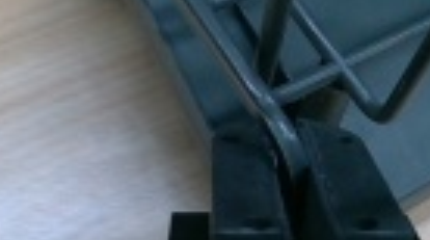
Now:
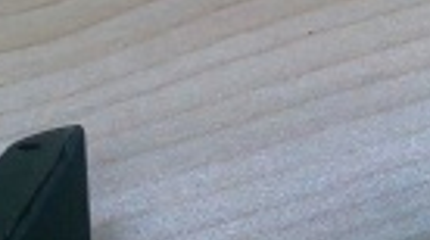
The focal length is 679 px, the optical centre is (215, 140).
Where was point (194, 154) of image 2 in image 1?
out of view
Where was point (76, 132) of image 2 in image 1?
on the gripper
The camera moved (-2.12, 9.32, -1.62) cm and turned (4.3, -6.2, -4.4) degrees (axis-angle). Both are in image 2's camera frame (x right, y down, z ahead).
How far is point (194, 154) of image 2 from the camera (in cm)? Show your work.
Same point in image 1: out of view, so can't triangulate
Depth by eye ~ 11.9 cm
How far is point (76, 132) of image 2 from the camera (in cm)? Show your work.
Same point in image 1: it moves with the camera, so can't triangulate
Depth by eye ~ 9.2 cm
